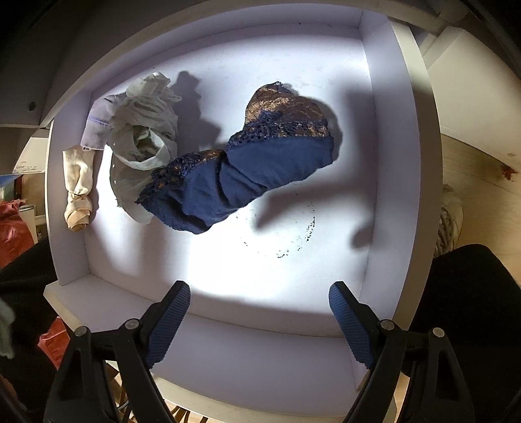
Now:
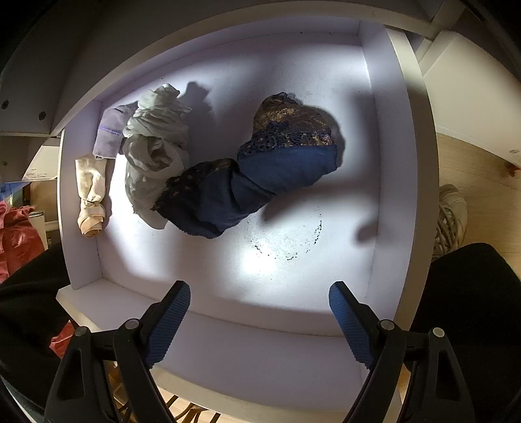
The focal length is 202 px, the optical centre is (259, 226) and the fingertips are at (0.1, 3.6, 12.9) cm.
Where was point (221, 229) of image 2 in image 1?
[208, 224]
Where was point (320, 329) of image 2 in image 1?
[312, 329]
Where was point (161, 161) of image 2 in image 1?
[148, 151]
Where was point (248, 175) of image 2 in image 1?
[238, 166]
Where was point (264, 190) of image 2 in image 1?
[255, 182]
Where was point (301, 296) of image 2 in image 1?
[292, 295]
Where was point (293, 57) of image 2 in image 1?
[289, 47]
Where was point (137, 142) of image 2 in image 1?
[123, 131]
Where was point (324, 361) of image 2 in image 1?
[317, 363]
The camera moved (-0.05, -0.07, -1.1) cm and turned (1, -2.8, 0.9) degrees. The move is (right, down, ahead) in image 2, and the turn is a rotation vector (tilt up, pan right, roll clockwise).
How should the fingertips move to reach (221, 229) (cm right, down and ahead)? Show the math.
Same point in image 1: (208, 224)
Lens distortion: small
With the camera's turn undone = (208, 224) rotated by (-1, 2.8, -0.9) degrees = (218, 228)
Parallax in x = 218 - 221 = -3 px, too small to triangulate
Depth ≈ 19.1 cm
Right of the camera = (x - centre x) × depth / focal length = (221 - 259) × 19.1 / 202 = -3.6 cm
Down from the camera = (y - centre y) × depth / focal length = (229 - 226) × 19.1 / 202 = 0.3 cm
From the fingertips = (right, down, depth) - fingertips = (-3.6, 0.3, 19.1) - (0.1, 3.6, 12.9) = (-3.7, -3.3, 6.2) cm
Between the fingers? no
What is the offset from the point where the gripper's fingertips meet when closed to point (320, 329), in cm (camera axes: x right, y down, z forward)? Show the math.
Same point in image 1: (312, 329)
Lens distortion: too large to triangulate
Depth ≈ 21.0 cm
Right of the camera ≈ 7.2 cm
Down from the camera ≈ 12.2 cm
From the fingertips = (right, down, depth) - fingertips = (7.2, 12.2, 21.0) - (0.1, 3.6, 12.9) = (7.1, 8.6, 8.1) cm
Between the fingers? no
